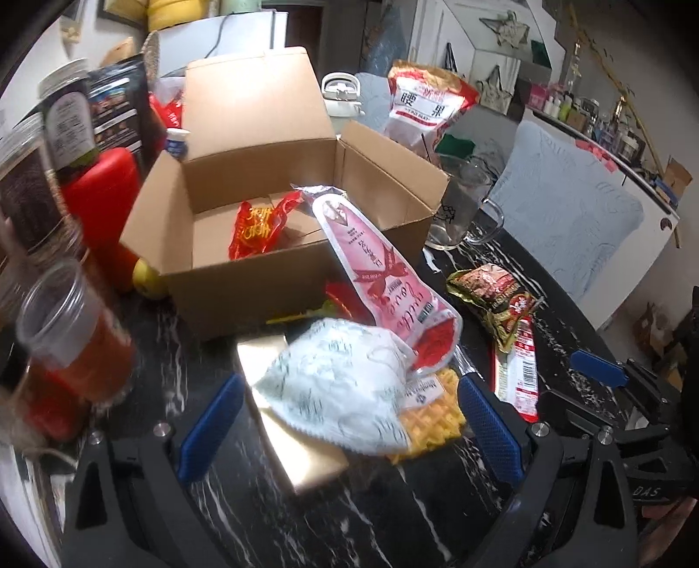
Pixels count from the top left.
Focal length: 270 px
1. Could you estimate how far the tall red-white bag at (x=428, y=105) is from the camera?
a) 66.4 cm
b) 35.4 cm
b)
2. Estimate, in the real 3D scene, the distance from the tall red-white bag at (x=428, y=105) to the red-and-white flat packet at (x=520, y=372).
a) 19.4 cm
b) 41.9 cm
b)
3. What's the depth of the open cardboard box at (x=245, y=280) in this frame?
a) 18.2 cm
b) 11.4 cm
a)
4. If you stretched a string from the open cardboard box at (x=245, y=280) straight to the green-brown snack bag at (x=494, y=297), how long would it be?
a) 5.5 cm
b) 8.7 cm
c) 13.9 cm
d) 22.1 cm
d)
5. Quick one: the red-and-white flat packet at (x=520, y=372) or the white wrapped bun at (x=345, y=385), which is farther out from the camera?
a) the red-and-white flat packet
b) the white wrapped bun
a)
6. Report the depth value at the green-brown snack bag at (x=494, y=297).
a) 41.9 cm
b) 75.3 cm
c) 135.5 cm
d) 23.3 cm
d)
